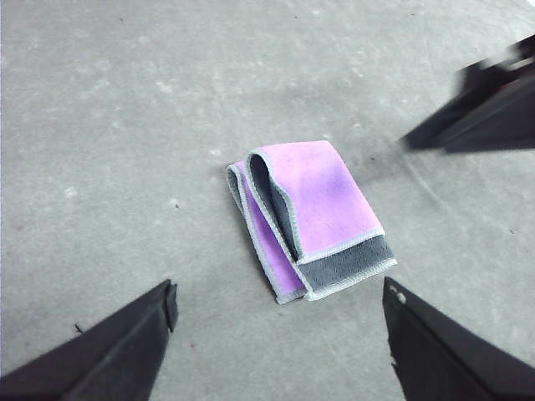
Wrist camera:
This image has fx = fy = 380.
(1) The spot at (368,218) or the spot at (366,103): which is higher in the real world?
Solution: the spot at (368,218)
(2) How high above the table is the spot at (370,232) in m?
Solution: 0.026 meters
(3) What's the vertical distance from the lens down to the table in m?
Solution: 0.283 meters
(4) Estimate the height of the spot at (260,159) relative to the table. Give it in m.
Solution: 0.039 meters
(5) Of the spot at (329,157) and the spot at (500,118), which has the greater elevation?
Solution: the spot at (500,118)
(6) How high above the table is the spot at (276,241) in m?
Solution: 0.016 meters
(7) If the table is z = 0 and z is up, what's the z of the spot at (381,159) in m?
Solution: 0.000 meters
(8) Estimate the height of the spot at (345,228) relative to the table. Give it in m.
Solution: 0.027 meters
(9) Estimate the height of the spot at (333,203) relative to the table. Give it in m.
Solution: 0.031 meters
